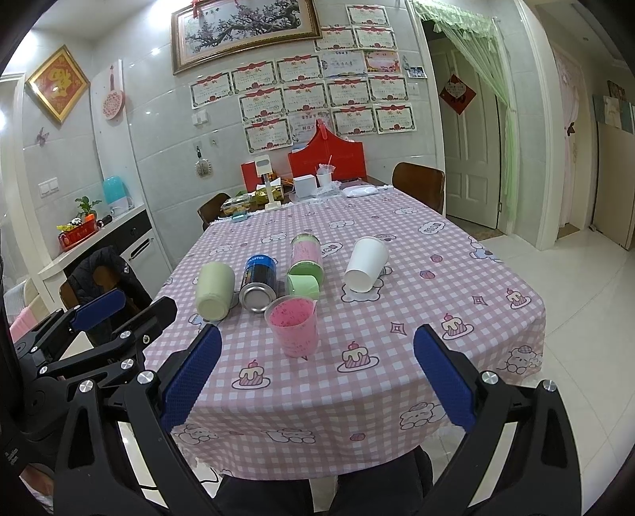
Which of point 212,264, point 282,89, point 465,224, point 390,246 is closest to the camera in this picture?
point 212,264

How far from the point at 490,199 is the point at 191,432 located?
8.674ft

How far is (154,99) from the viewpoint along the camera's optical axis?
109.2cm

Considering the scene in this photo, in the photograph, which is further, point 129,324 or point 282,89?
point 282,89

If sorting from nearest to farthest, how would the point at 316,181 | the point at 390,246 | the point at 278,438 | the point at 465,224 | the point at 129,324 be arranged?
the point at 129,324
the point at 278,438
the point at 390,246
the point at 316,181
the point at 465,224

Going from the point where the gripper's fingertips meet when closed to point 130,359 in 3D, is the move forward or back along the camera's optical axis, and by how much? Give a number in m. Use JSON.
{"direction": "back", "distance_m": 0.054}

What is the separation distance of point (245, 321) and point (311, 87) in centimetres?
140.9

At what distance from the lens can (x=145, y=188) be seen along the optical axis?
4.459 ft

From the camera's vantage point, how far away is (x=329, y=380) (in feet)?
0.91

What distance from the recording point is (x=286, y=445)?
30.5cm

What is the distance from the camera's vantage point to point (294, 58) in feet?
3.67

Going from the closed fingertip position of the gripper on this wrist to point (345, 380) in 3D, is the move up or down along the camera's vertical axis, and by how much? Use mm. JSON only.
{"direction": "down", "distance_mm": 113}

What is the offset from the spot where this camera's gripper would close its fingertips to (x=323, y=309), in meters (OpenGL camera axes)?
(0.009, -0.049, -0.273)

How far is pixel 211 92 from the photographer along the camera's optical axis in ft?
3.78

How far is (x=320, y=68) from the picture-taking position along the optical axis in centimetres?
116.4

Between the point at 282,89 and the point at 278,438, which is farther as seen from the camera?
the point at 282,89

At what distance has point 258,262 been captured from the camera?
0.45 m

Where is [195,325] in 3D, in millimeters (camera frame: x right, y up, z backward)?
(-229, -128, -411)

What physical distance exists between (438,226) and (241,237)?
0.61 metres

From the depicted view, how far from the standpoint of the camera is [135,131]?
1165 millimetres

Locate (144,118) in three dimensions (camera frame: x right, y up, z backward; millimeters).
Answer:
(-1164, 940, -1138)

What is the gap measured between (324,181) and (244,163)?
51.6 centimetres

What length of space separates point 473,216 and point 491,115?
1.09 meters

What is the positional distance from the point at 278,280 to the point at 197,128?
131.4 centimetres

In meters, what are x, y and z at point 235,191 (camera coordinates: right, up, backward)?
(-0.522, 0.427, -1.463)

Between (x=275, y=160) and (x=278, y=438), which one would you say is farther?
(x=275, y=160)

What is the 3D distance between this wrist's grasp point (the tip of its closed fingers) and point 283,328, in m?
0.17
